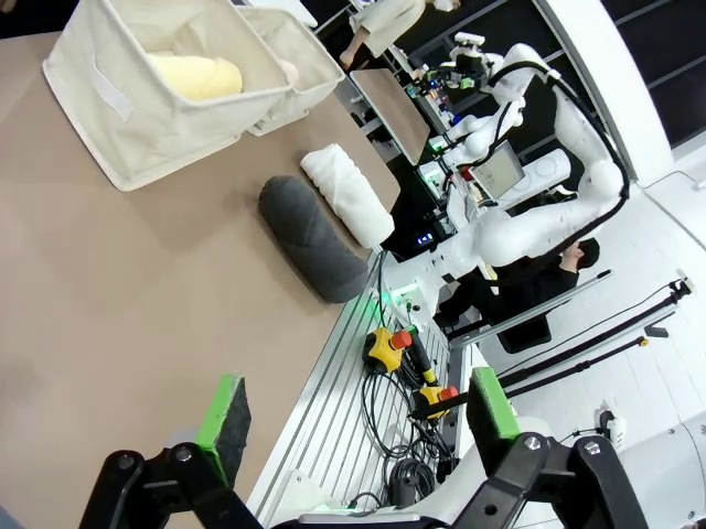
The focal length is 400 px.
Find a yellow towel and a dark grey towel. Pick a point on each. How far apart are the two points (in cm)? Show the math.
Yellow towel: pixel (196, 77), depth ≈ 45.8 cm
Dark grey towel: pixel (337, 274), depth ≈ 56.9 cm
Gap across the image ≈ 31.8 cm
Depth gap = 56.9 − 45.8 = 11.1 cm
Straight-line distance = √(gap across the image² + depth gap²) = √(31.8² + 11.1²) = 33.7 cm
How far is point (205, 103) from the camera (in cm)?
34.7
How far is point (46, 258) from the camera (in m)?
0.28
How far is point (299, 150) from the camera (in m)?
0.76
